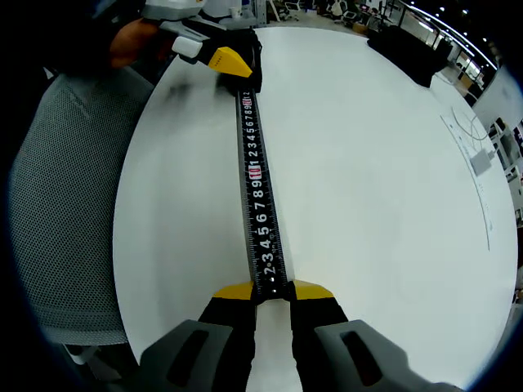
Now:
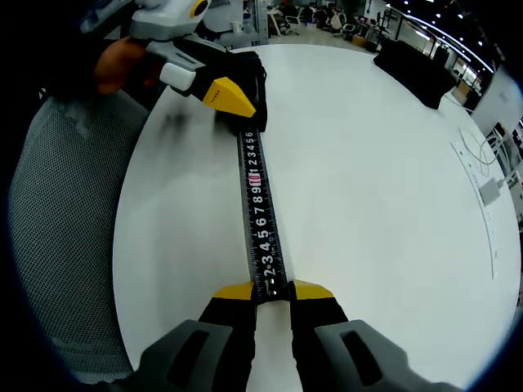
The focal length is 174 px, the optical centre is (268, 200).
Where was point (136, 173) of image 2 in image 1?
[142, 133]
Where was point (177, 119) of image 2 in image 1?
[181, 87]
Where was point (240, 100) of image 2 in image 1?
[239, 63]
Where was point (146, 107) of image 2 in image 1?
[151, 81]
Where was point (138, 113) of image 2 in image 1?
[143, 87]
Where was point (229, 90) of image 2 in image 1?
[230, 55]
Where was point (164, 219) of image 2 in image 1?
[166, 165]
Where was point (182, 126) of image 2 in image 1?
[185, 94]
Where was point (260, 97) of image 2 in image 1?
[256, 62]
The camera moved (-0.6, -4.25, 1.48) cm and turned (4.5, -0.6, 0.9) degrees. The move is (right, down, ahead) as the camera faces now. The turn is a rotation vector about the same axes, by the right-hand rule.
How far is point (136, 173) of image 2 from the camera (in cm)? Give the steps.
Match in image 1: (142, 133)
Lens distortion: too large to triangulate
Depth by eye ~ 18.0 cm
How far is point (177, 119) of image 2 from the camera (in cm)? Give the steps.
Match in image 1: (181, 87)
Lens distortion: too large to triangulate
Depth by eye ~ 21.7 cm
